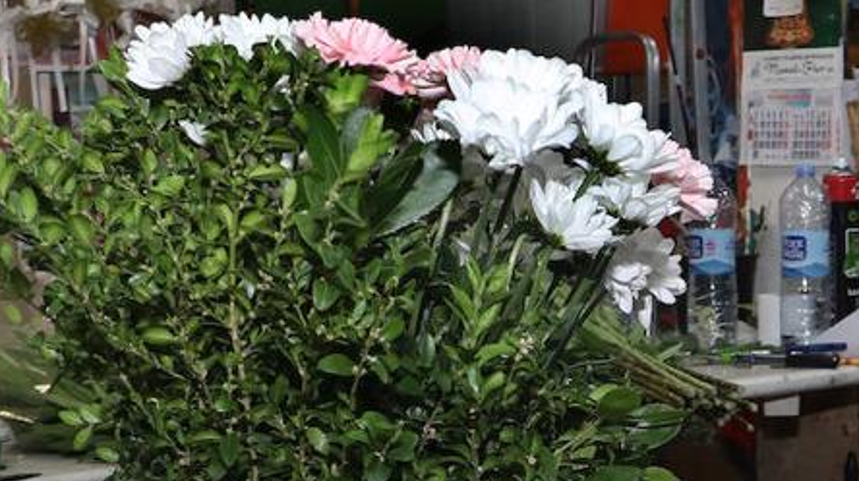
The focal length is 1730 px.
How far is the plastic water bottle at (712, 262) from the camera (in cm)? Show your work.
Endpoints: (717, 175), (717, 350)
Actual size ≈ 38.3 cm
Apparent size = 350 - 175 = 175 px
Depth = focal length * actual size / apparent size = 1730 * 38.3 / 175 = 378.6 cm
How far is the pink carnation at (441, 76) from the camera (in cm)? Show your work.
Endpoints: (418, 89), (479, 48)
Actual size ≈ 5.0 cm
Apparent size = sqrt((479 - 418)^2 + (89 - 48)^2) = 73 px
Depth = focal length * actual size / apparent size = 1730 * 5.0 / 73 = 118.5 cm
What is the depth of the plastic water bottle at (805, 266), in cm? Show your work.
Endpoints: (803, 163), (805, 345)
Actual size ≈ 39.7 cm
Apparent size = sqrt((805 - 803)^2 + (345 - 163)^2) = 182 px
Depth = focal length * actual size / apparent size = 1730 * 39.7 / 182 = 377.4 cm
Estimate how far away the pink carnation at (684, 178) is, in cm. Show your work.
Endpoints: (661, 136), (712, 217)
Actual size ≈ 6.8 cm
Apparent size = sqrt((712 - 661)^2 + (217 - 136)^2) = 96 px
Depth = focal length * actual size / apparent size = 1730 * 6.8 / 96 = 122.5 cm
